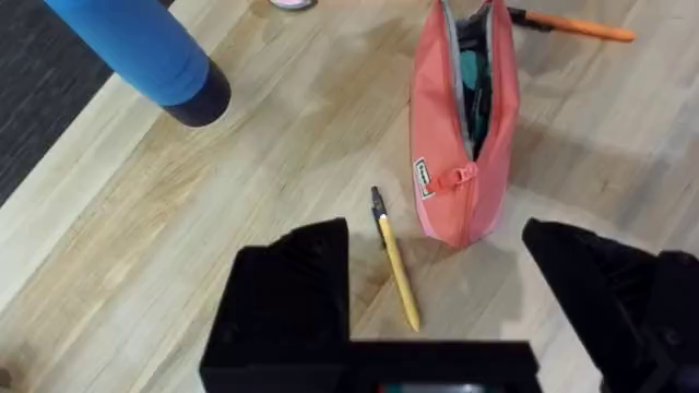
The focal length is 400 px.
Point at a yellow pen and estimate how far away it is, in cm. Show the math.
Position in the image: (377, 201)
Opposite edges: (372, 188), (418, 329)
Apparent size = √((418 − 372)² + (329 − 188)²) = 148 px
True size ≈ 14.5 cm
Distance = focal length × true size ÷ apparent size = 400 × 14.5 ÷ 148 = 39.2 cm
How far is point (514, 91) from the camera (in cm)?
33.7
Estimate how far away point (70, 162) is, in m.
0.461
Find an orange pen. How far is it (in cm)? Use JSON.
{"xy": [532, 20], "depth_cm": 42.7}
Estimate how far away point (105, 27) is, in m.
0.297
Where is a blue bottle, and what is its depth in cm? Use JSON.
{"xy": [129, 28], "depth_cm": 30.6}
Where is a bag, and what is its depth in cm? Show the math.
Position in the image: (464, 88)
Opposite edges: (411, 123), (514, 123)
Apparent size = 514 − 411 = 103 px
True size ≈ 9.1 cm
Distance = focal length × true size ÷ apparent size = 400 × 9.1 ÷ 103 = 35.3 cm
